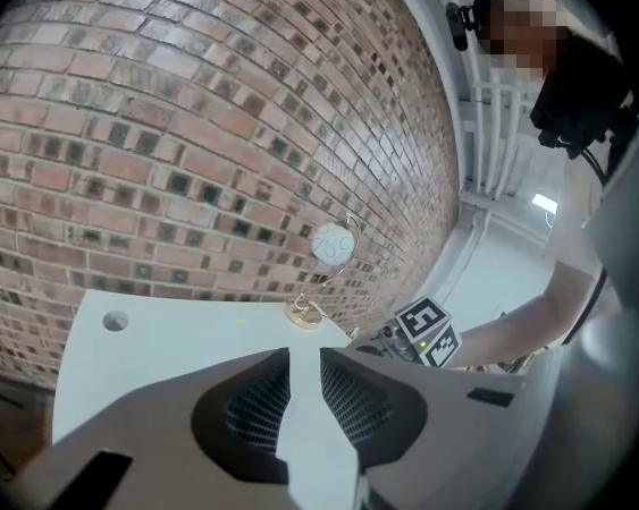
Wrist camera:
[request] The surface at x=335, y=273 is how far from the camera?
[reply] about 33.8 inches
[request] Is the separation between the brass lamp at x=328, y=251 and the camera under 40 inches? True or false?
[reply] true
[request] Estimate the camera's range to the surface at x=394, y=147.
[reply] about 28.2 inches
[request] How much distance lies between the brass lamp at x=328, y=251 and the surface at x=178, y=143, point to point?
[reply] about 18.8 inches
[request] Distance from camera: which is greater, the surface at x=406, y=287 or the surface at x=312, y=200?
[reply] the surface at x=406, y=287
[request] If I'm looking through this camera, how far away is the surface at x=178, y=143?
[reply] about 10.3 inches
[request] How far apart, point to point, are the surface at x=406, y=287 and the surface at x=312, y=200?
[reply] about 78.6 inches
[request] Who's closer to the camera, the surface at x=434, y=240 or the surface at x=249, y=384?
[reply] the surface at x=249, y=384
